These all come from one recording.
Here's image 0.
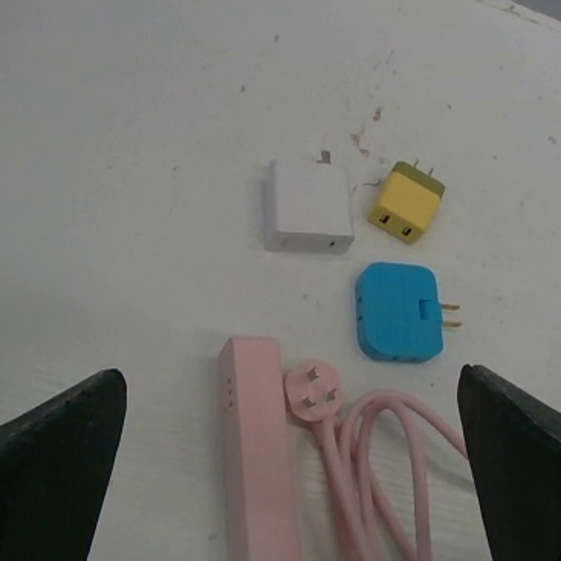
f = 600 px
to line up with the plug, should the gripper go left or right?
Right.
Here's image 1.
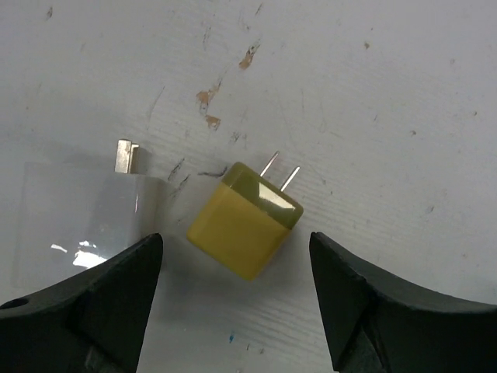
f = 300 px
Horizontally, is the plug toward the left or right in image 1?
Left.
